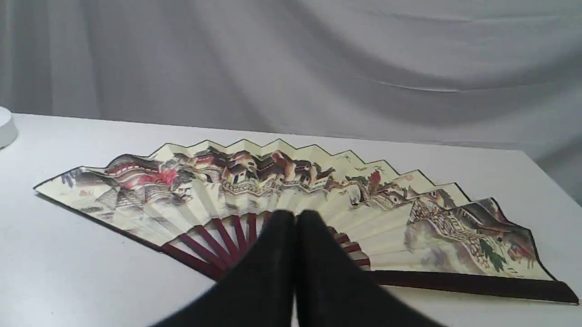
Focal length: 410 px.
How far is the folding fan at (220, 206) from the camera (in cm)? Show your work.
Actual span ≈ 55.0 cm
Edges: (46, 195), (522, 227)
Span in the image = √((522 − 46)² + (227 − 195)²) = 477 px
Distance = focal length × actual span / span in the image = 410 × 55.0 / 477 = 47.3 cm
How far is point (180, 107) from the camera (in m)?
1.46
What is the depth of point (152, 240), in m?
0.43
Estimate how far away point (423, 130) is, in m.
1.48
